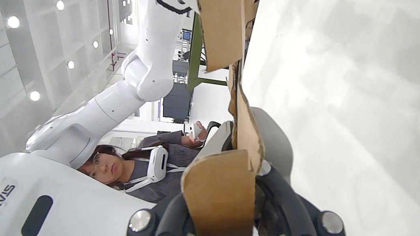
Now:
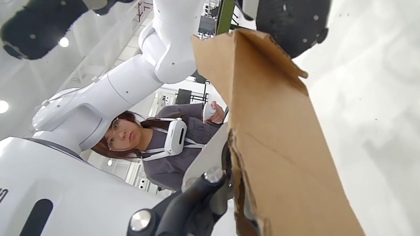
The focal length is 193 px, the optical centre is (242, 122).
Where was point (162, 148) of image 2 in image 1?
[145, 176]
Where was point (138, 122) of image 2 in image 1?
[120, 155]
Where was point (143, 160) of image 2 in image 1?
[126, 191]
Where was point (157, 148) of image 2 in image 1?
[140, 177]
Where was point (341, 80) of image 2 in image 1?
[285, 79]
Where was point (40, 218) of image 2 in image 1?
[42, 212]
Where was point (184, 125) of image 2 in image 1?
[166, 151]
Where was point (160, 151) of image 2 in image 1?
[143, 180]
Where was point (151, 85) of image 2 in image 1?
[134, 104]
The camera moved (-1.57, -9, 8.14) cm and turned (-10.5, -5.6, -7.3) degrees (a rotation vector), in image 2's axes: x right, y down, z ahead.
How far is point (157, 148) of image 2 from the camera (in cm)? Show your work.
Same point in image 1: (140, 177)
Lens distortion: small
Corrected for the turn = (140, 177) rotated by (10.5, 5.6, 7.3) degrees = (162, 128)
Parallax in y = 128 − 148 = -20 px
Pixels from centre = 128 − 122 = 6 px
Depth = (focal length × move down − pixels from centre × move ahead) ÷ parallax = (193 × (-9) − 6 × 8.14) ÷ (-20) = (-1737 − 48.84) ÷ (-20) = -1785.84 ÷ (-20) = 89.3 cm
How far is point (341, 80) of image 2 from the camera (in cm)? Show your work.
Same point in image 1: (285, 79)
Lens distortion: small
Corrected for the turn = (285, 79) rotated by (10.5, 5.6, 7.3) degrees = (317, 46)
Parallax in y = 46 − 80 = -34 px
Pixels from centre = 46 − 122 = -76 px
Depth = (focal length × move down − pixels from centre × move ahead) ÷ parallax = (193 × (-9) − (-76) × 8.14) ÷ (-34) = (-1737 − (-618.64)) ÷ (-34) = -1118.36 ÷ (-34) = 32.9 cm
